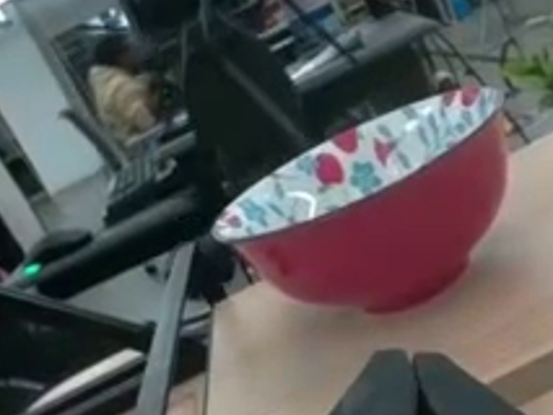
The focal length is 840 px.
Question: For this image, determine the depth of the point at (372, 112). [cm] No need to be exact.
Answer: I'd estimate 125 cm.

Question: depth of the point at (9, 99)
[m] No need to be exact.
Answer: 3.91 m from the camera.

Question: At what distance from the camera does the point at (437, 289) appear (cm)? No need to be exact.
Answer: Close to 31 cm.

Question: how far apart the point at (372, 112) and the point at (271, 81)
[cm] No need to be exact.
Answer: Close to 73 cm.

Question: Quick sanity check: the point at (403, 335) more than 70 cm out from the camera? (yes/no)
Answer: no

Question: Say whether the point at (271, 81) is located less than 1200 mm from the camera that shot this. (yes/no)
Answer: yes

